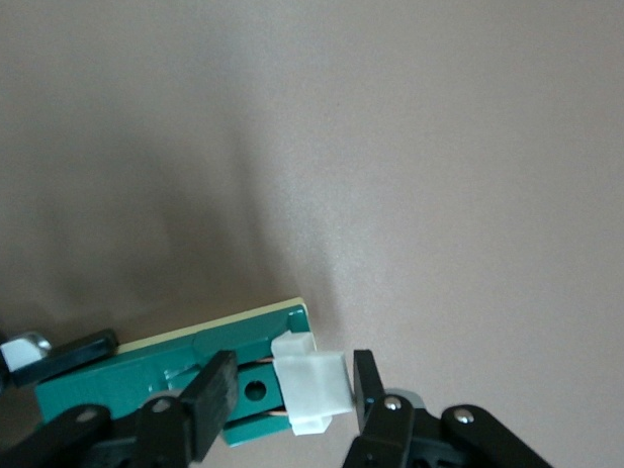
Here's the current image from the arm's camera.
> How far is point (305, 353) from me, looking through this camera?
(A) 23.6 centimeters
(B) 15.6 centimeters
(B)
> How far is point (199, 211) from me, looking through this camera?
(A) 33.2 centimeters
(B) 19.6 centimeters
(C) 56.2 centimeters
(D) 11.6 centimeters
(B)
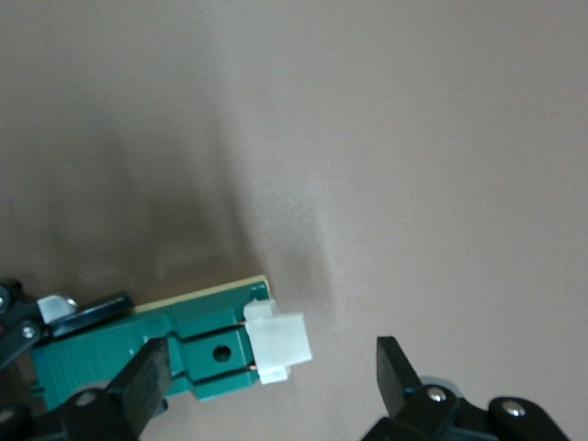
> How far is point (469, 341) from me, looking through this camera?
(A) 24.7 centimeters
(B) 11.4 centimeters
(A)
> How far is point (310, 90) from me, looking through this camera?
(A) 45.5 centimeters
(B) 21.6 centimeters
(C) 201.6 centimeters
(D) 95.8 centimeters
(B)
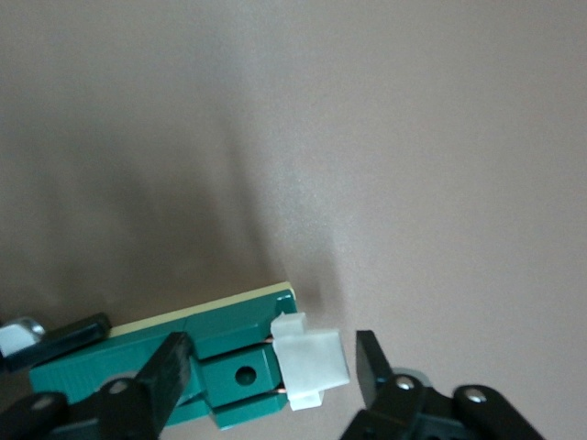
> How far is point (525, 379) from me, looking through this camera?
(A) 13.3 centimeters
(B) 22.4 centimeters
(B)
> How far is point (65, 196) from me, looking through this camera?
(A) 17.3 centimeters
(B) 11.8 centimeters
(C) 8.1 centimeters
(A)
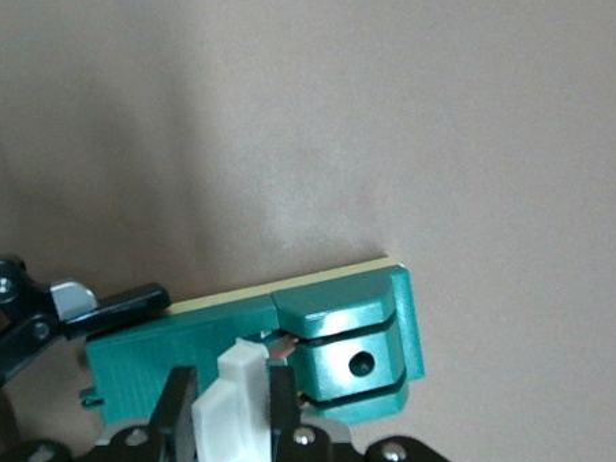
> How far is point (445, 161) from me, looking through this camera?
(A) 48.2 centimeters
(B) 22.4 centimeters
(C) 32.8 centimeters
(D) 15.3 centimeters
(B)
> How far is point (254, 40) from me, looking through this camera?
(A) 41.7 centimeters
(B) 20.4 centimeters
(C) 29.2 centimeters
(D) 59.6 centimeters
(B)
